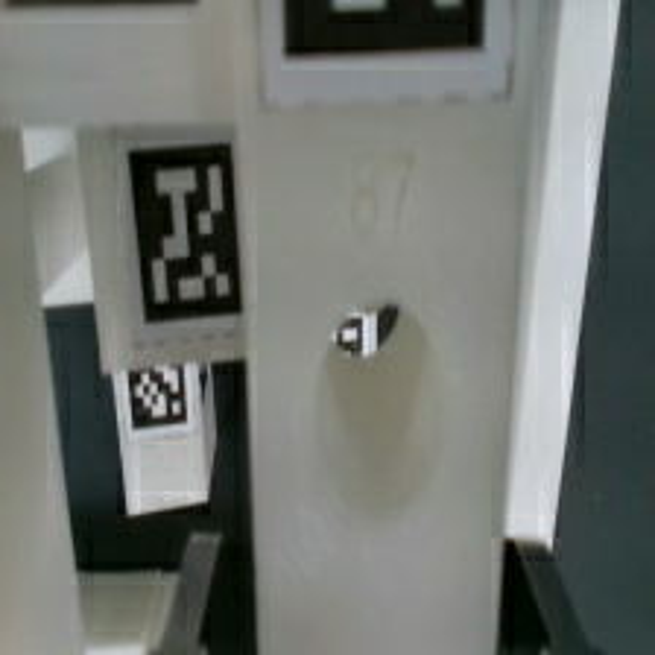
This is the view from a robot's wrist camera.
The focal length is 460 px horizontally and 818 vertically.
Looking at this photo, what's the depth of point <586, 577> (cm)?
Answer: around 23.9 centimetres
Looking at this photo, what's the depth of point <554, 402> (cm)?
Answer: around 18.5 centimetres
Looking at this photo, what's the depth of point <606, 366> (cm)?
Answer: around 21.8 centimetres
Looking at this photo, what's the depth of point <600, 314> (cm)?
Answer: around 21.3 centimetres
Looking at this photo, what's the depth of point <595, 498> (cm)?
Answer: around 23.0 centimetres
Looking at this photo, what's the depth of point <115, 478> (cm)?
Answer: around 21.0 centimetres
